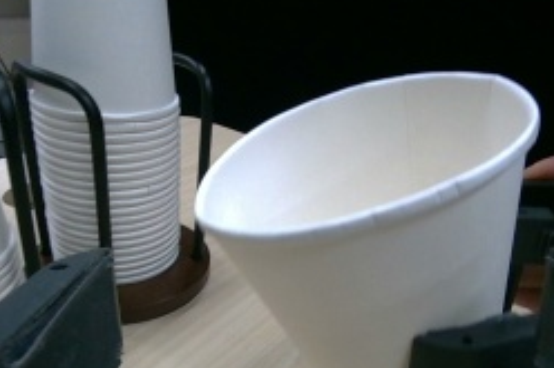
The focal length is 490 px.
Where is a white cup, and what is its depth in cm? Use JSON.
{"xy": [396, 262], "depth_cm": 10.0}
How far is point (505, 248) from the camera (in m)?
0.119
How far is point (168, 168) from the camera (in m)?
0.263
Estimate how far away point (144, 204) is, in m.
0.258
